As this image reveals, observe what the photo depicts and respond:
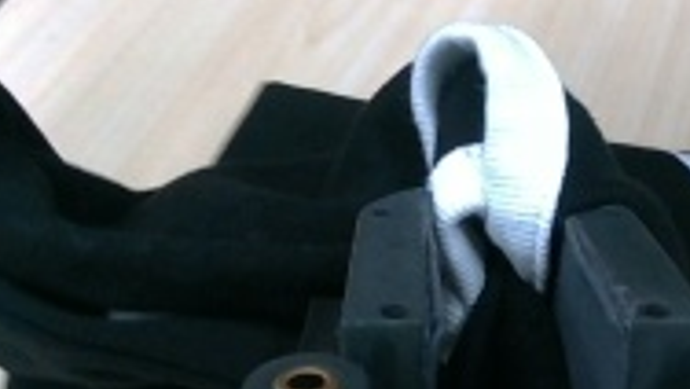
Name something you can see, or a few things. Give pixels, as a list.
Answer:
- cloth [108, 251]
- white band [486, 122]

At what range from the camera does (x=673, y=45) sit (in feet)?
0.985

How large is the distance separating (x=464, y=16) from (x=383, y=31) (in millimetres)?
35

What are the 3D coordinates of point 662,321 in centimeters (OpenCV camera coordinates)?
(3.0, 1.2, 7.3)

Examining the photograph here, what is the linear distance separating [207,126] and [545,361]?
0.805ft

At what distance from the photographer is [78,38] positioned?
0.366 m

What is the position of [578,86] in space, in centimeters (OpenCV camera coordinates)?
(8.9, -4.1, 29.7)

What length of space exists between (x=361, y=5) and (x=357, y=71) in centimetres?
4.0

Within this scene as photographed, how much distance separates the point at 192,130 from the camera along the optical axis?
0.320 metres

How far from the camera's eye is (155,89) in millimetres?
338

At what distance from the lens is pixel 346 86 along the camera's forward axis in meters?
0.321

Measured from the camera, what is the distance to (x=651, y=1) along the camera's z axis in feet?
1.040

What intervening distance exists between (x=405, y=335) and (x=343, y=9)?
11.27 inches

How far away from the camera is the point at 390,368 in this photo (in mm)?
78

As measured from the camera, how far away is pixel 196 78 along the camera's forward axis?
33.8 centimetres
